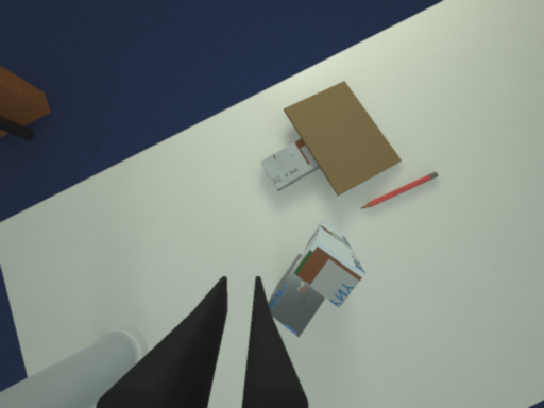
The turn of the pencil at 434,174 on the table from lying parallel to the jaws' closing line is 24 degrees.
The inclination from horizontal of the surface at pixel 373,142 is 10 degrees.
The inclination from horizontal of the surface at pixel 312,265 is 12 degrees.
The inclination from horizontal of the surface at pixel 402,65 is 0 degrees.
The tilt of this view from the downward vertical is 11 degrees.
